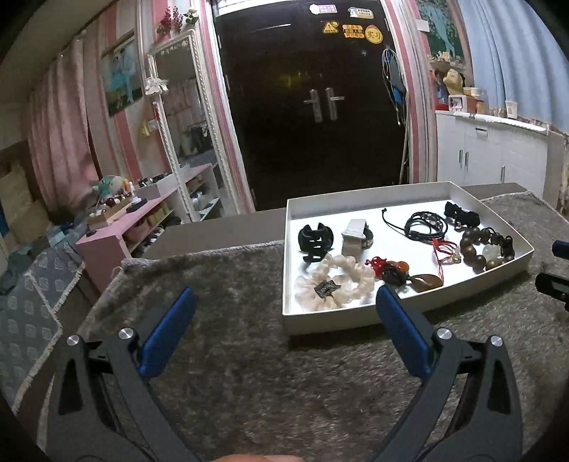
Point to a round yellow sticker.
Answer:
(373,35)

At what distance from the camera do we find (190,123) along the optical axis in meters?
1.467

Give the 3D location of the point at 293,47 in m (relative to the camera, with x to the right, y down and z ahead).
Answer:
(0.072, -1.409, 1.298)

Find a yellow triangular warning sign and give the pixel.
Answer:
[329,27]

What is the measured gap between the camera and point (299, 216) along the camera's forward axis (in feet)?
1.251

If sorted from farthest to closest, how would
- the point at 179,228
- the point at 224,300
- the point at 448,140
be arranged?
the point at 448,140 > the point at 179,228 > the point at 224,300

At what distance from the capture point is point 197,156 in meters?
1.797

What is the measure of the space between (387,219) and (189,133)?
170.7 cm

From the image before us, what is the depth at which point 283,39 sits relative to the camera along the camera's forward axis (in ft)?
4.155

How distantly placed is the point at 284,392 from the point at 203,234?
336mm

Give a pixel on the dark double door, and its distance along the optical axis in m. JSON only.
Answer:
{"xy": [320, 106], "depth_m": 1.526}

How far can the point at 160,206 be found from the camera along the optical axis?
134.8 cm

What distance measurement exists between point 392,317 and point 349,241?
0.156 m

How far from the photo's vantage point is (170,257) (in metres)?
0.323

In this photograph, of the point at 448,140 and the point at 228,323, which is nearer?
the point at 228,323

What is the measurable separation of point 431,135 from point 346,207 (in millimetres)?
1512

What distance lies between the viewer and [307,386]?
0.455ft

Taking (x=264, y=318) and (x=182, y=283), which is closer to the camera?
(x=264, y=318)

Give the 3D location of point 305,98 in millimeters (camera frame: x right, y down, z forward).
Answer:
(166, -1000, 1506)

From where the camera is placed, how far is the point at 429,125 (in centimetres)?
125.6
